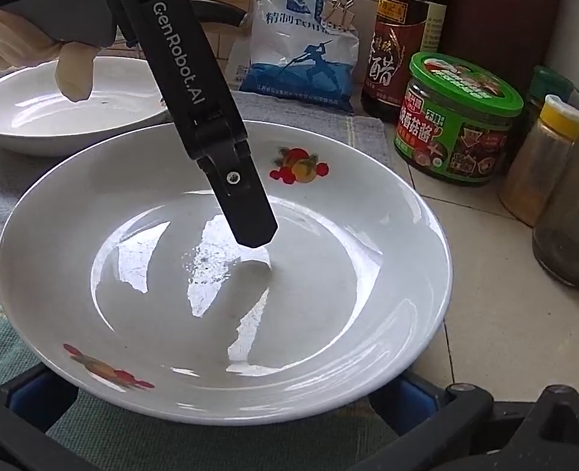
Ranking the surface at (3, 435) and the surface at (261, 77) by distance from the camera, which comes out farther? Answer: The surface at (261, 77).
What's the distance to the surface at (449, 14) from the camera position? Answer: 14.8 inches.
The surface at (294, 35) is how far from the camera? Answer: 16.3 inches.
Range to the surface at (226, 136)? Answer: 5.2 inches.
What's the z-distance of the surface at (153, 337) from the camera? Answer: 5.6 inches.
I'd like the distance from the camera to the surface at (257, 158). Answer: 8.8 inches.
